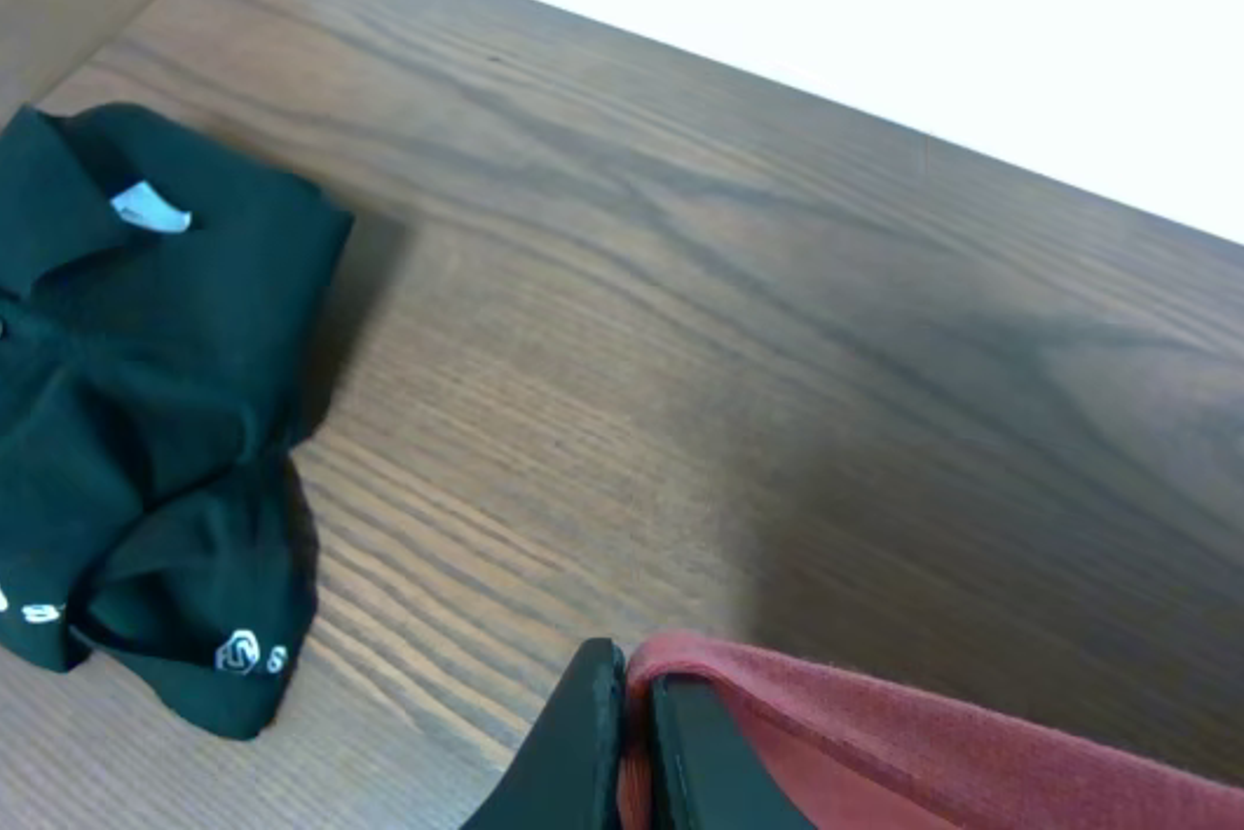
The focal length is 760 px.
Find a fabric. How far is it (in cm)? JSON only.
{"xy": [97, 338], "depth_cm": 27.0}
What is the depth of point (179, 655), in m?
0.272
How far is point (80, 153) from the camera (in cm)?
31.5
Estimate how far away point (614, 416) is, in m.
0.327
